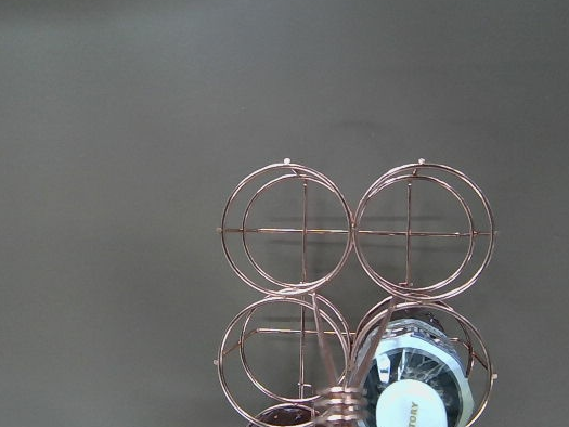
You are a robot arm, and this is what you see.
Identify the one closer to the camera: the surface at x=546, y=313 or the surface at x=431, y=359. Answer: The surface at x=431, y=359.
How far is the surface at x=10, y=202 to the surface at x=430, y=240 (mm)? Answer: 398 mm.
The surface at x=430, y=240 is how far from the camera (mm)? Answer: 442 mm.
